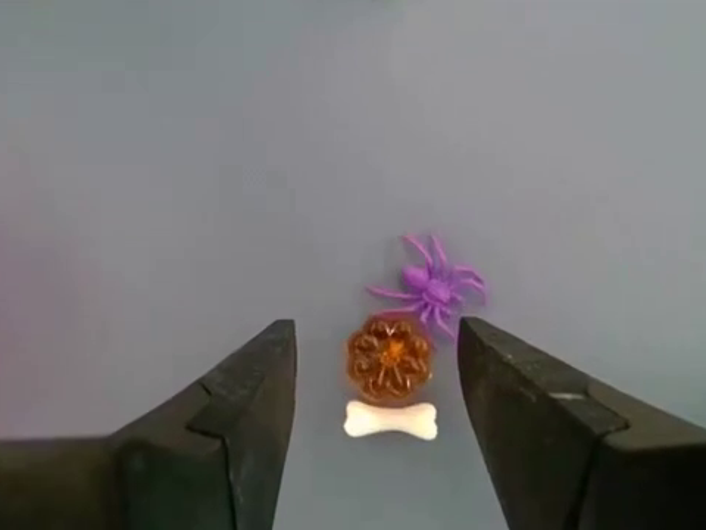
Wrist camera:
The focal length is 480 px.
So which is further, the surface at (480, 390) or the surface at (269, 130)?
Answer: the surface at (269, 130)
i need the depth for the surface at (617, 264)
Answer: 143 millimetres
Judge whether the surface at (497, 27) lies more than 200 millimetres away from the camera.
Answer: no
